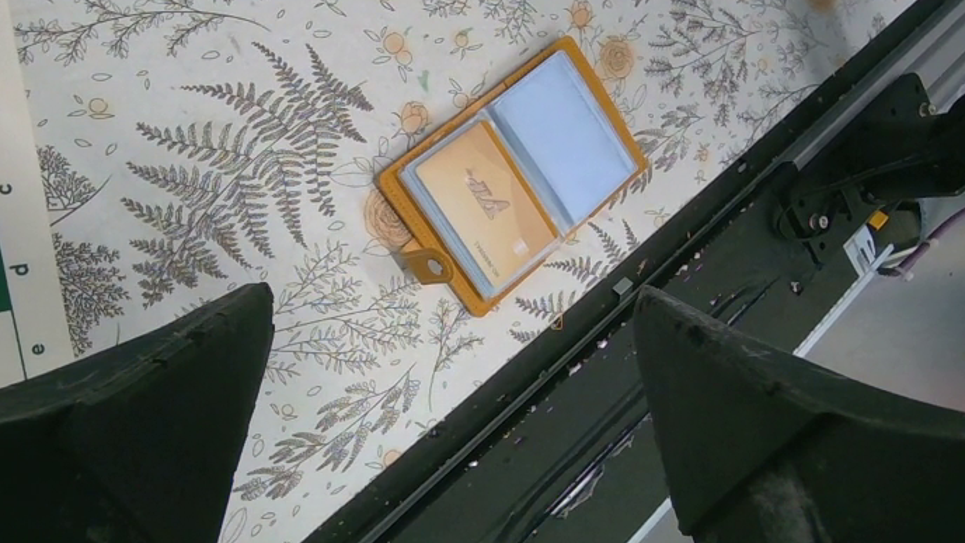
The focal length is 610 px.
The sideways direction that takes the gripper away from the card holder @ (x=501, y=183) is left.
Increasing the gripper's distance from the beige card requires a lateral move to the left.
